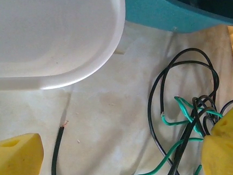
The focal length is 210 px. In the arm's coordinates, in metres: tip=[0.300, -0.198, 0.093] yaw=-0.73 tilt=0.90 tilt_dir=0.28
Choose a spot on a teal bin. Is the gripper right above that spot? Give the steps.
Teal bin: pixel (167, 12)
Where the gripper would land: (62, 137)
Offset right in the image: about 0.056 m
Offset up in the image: about 0.095 m
Image right, in the arm's axes = (cos(yaw), sin(yaw)) = (cos(-0.73), sin(-0.73)) = (0.745, -0.667)
Image up, in the arm's axes = (-sin(yaw), cos(yaw)) = (0.667, 0.745)
Move = offset right * image right + offset up * image up = 0.056 * (0.745, -0.667) + 0.095 * (0.667, 0.745) = (0.105, 0.033) m
Goal = tip + move = (0.300, -0.198) + (0.105, 0.033) = (0.405, -0.165) m
Length of the move = sqrt(0.105^2 + 0.033^2) = 0.110 m
Lined up (within 0.02 m)? 0.110 >= 0.02, so no
